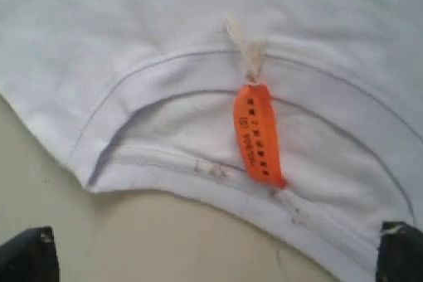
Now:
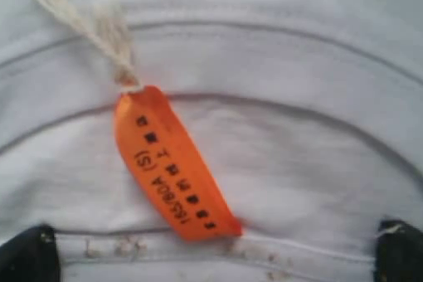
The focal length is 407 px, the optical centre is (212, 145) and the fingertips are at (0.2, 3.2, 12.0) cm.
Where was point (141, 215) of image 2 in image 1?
[232, 156]
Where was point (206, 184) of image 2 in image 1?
[272, 149]
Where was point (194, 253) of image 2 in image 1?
[254, 190]
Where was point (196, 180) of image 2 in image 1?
[267, 145]
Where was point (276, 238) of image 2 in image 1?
[303, 201]
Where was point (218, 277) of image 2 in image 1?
[262, 210]
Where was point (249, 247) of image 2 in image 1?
[285, 198]
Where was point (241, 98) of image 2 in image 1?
[314, 113]
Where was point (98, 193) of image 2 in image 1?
[215, 135]
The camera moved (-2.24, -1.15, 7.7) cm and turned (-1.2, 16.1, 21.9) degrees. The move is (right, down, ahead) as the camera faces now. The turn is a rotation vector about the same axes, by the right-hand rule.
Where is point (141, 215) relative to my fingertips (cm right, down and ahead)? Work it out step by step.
Same point in image 1: (232, 156)
Lens distortion: small
Corrected for the turn = (232, 156) rotated by (1.2, -16.1, -21.9) degrees = (120, 161)
Parallax in y = 161 - 215 = -54 px
Pixels from centre = 161 - 145 = 16 px
Depth = (focal length * move down - pixels from centre * move ahead) / parallax = (407 * (-1.15) - 16 * 7.7) / (-54) = (-468.05 - 123.2) / (-54) = -591.25 / (-54) = 10.9 cm
Right of the camera = (x - centre x) * depth / focal length = (141 - 212) * 10.9 / 407 = -1.9 cm
Down from the camera = (y - centre y) * depth / focal length = (215 - 145) * 10.9 / 407 = 1.9 cm
From the fingertips = (right, down, depth) - fingertips = (-1.9, 1.9, 10.9) - (0.2, 3.2, 12.0) = (-2.1, -1.3, -1.1) cm
Would the fingertips close on that exact spot? maybe
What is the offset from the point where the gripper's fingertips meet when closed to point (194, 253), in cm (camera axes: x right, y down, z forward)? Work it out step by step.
Same point in image 1: (254, 190)
Lens distortion: small
Corrected for the turn = (254, 190) rotated by (1.2, -16.1, -21.9) degrees = (154, 185)
Parallax in y = 185 - 253 = -68 px
Pixels from centre = 185 - 145 = 40 px
Depth = (focal length * move down - pixels from centre * move ahead) / parallax = (407 * (-1.15) - 40 * 7.7) / (-68) = (-468.05 - 308) / (-68) = -776.05 / (-68) = 11.4 cm
Right of the camera = (x - centre x) * depth / focal length = (194 - 212) * 11.4 / 407 = -0.5 cm
Down from the camera = (y - centre y) * depth / focal length = (253 - 145) * 11.4 / 407 = 3.0 cm
From the fingertips = (right, down, depth) - fingertips = (-0.5, 3.0, 11.4) - (0.2, 3.2, 12.0) = (-0.7, -0.2, -0.6) cm
Would the fingertips close on that exact spot? yes
